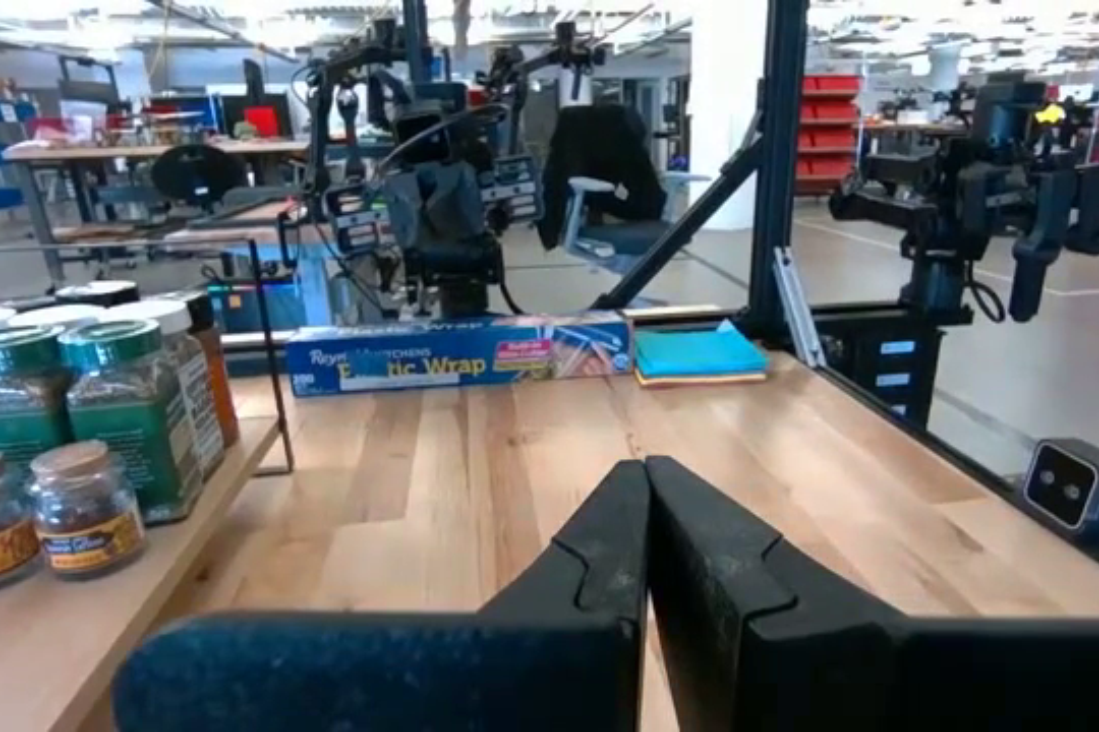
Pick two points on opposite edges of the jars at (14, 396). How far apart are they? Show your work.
Real size ≈ 7.2 cm
Opposite edges: (6, 330), (24, 474)
Size in the image = √((24 − 6)² + (474 − 330)²) = 145 px
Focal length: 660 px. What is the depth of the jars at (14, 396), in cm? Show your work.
Depth = focal length × real size ÷ size in the image = 660 × 7.2 ÷ 145 = 32.8 cm
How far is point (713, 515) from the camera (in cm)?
8.1
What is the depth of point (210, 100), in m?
4.335
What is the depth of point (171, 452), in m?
0.353
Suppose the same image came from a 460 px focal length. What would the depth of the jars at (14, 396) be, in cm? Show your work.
Depth = focal length × real size ÷ size in the image = 460 × 7.2 ÷ 145 = 22.8 cm
